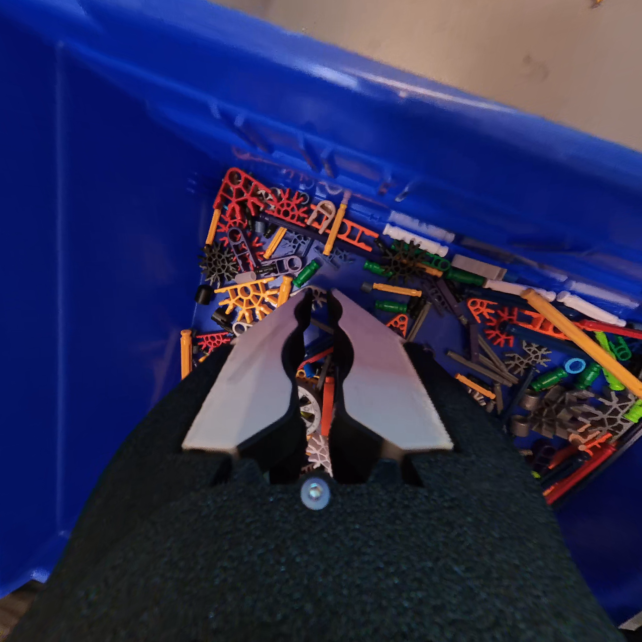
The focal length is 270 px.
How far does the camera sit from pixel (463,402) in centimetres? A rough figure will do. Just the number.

7

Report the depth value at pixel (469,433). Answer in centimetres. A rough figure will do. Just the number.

7

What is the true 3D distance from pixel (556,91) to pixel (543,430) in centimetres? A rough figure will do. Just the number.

16

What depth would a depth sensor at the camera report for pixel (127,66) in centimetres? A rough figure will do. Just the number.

6

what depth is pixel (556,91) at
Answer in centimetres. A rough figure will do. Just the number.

12

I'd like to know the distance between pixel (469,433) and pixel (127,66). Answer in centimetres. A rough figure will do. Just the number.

12

